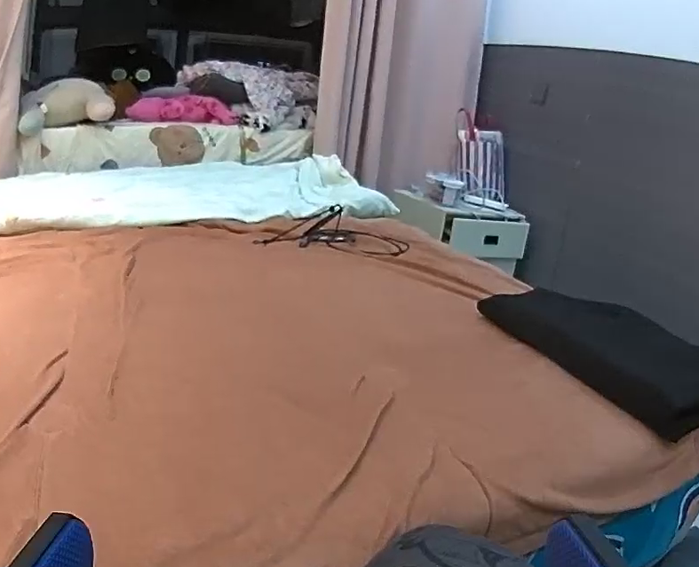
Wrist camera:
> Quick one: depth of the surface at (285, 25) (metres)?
2.27 meters
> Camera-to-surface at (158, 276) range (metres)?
0.89 meters
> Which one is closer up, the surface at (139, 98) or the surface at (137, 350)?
The surface at (137, 350)
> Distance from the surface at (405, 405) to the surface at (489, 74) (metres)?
1.99 meters
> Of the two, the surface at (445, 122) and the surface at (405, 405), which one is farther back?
The surface at (445, 122)
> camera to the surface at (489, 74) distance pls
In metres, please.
2.20 meters
